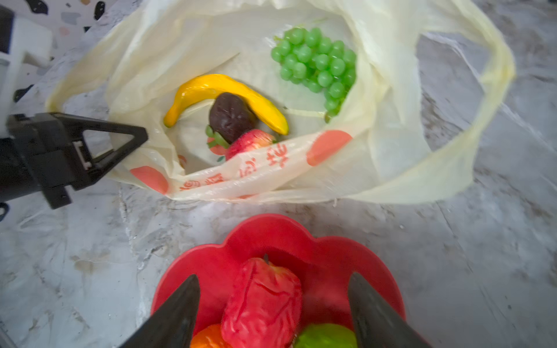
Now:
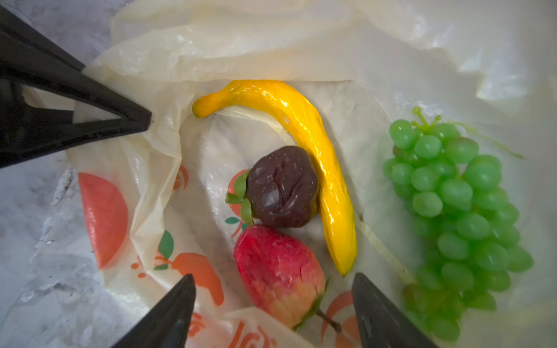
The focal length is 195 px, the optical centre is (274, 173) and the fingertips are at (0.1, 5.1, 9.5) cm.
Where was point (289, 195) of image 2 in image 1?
[230, 111]
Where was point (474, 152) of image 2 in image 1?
[301, 32]
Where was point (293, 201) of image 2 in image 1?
[233, 112]
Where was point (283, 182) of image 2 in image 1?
[223, 108]
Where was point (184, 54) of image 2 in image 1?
[143, 86]
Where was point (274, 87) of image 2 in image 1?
[197, 81]
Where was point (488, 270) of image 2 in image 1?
[341, 74]
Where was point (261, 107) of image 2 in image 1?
[199, 97]
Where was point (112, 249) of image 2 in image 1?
[165, 186]
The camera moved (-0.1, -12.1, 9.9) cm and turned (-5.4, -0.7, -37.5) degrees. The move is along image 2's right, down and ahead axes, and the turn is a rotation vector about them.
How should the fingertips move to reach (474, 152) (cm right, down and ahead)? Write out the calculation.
In image 1: (301, 32)
Lens distortion: small, but non-square pixels can throw off triangulation
Estimated depth ≈ 13.6 cm
Right of the camera = (x - centre x) · depth / focal length = (474 - 274) · 13.6 / 195 = 13.9 cm
Down from the camera = (y - centre y) · depth / focal length = (152 - 173) · 13.6 / 195 = -1.5 cm
Offset = (right, down, depth) - fingertips = (13.9, -1.5, 13.6) - (0.1, 5.1, 9.5) = (13.8, -6.6, 4.1) cm
Between the fingers? no
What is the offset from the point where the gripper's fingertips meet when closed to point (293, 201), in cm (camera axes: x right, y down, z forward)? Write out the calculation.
In image 1: (233, 112)
Lens distortion: small, but non-square pixels can throw off triangulation
Estimated depth ≈ 13.0 cm
Right of the camera ≈ 1.3 cm
Down from the camera ≈ 1.7 cm
Offset = (right, down, depth) - fingertips = (1.3, 1.7, 13.0) - (0.1, 5.1, 9.5) = (1.2, -3.4, 3.5) cm
Between the fingers? no
